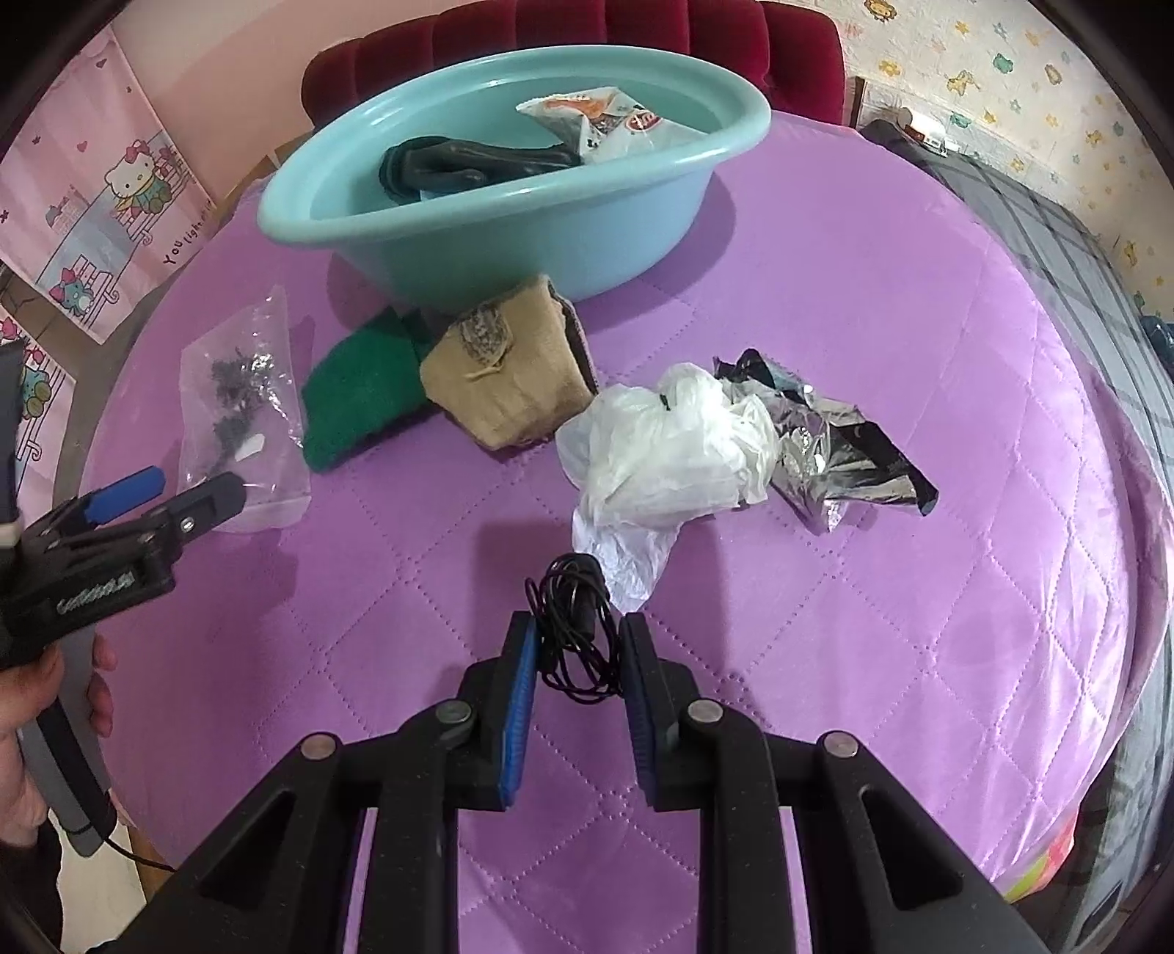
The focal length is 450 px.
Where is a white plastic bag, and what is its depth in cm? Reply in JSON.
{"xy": [670, 455], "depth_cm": 12.8}
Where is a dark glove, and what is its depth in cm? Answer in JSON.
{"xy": [430, 164], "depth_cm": 18.6}
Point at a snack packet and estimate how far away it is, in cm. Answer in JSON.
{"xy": [601, 124], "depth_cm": 17.8}
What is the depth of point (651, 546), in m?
0.152
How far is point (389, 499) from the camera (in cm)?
18.4
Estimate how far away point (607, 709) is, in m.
0.147
